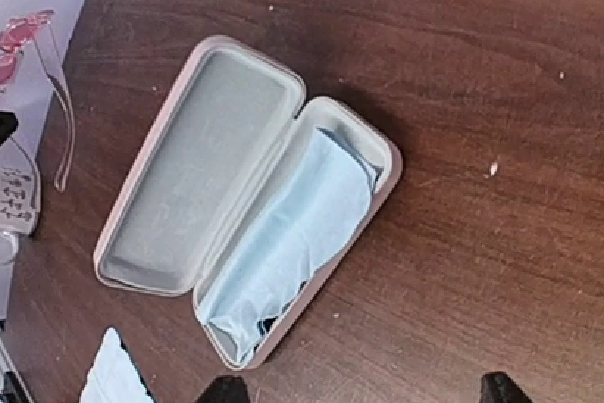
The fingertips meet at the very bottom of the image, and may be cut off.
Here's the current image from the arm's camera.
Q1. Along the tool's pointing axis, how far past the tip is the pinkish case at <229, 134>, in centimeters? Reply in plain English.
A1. Moving straight along its axis, the tool tip reaches the level of the pinkish case at <229, 134> after 18.0 cm.

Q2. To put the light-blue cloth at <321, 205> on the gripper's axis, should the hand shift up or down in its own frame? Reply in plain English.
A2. For pointing at the light-blue cloth at <321, 205>, the required vertical shift in the end effector's frame is down.

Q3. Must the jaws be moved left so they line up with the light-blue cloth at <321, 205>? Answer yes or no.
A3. Yes

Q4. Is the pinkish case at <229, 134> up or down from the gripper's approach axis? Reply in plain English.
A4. In the gripper's own frame, the vertical direction toward the pinkish case at <229, 134> is down.

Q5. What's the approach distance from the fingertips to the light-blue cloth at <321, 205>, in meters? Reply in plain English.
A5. Along the tool axis, the light-blue cloth at <321, 205> sits beyond the tool tip by 0.164 m.

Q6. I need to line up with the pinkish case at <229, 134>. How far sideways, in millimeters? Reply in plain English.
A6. I need to move sideways to line up with the pinkish case at <229, 134>, and the move is 69 mm to the left.

